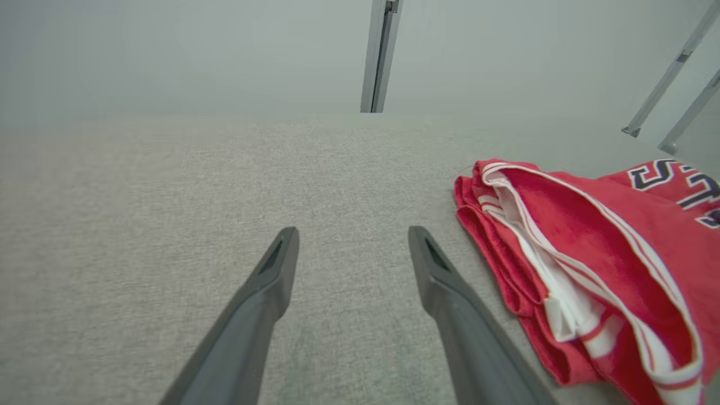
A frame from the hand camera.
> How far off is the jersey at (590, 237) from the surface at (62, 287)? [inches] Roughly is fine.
Taking depth into account, the surface at (62, 287) and the jersey at (590, 237) are 13 in apart.
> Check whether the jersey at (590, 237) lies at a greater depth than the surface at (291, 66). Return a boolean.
False
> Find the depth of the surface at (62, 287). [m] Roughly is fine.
From where the picture was taken, the surface at (62, 287) is about 0.14 m away.
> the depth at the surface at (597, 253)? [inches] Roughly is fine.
In camera coordinates, the surface at (597, 253) has a depth of 7 in.
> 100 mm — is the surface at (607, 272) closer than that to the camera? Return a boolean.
False
